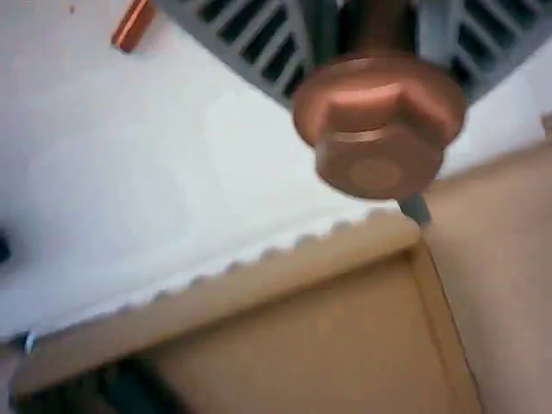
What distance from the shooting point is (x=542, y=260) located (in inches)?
11.49

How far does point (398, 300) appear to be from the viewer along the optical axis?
0.296m

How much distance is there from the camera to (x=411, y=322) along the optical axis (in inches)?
11.55

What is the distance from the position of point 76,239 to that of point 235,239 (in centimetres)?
13.3

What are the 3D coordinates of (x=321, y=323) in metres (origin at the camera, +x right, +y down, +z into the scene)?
(0.042, 0.092, 0.299)

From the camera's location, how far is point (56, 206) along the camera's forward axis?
0.331 metres

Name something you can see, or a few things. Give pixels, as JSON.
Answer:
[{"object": "copper bolt", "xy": [375, 129]}]

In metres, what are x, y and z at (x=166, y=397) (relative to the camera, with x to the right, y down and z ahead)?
(-0.077, 0.149, 0.301)

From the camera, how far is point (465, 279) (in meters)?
0.295

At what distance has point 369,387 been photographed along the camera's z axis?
28.9 centimetres

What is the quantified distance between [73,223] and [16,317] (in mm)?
88

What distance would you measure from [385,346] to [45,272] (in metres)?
0.277

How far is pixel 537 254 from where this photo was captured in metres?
0.293

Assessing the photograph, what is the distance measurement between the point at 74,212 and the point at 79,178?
0.029m

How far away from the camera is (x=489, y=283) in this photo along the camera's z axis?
0.962ft
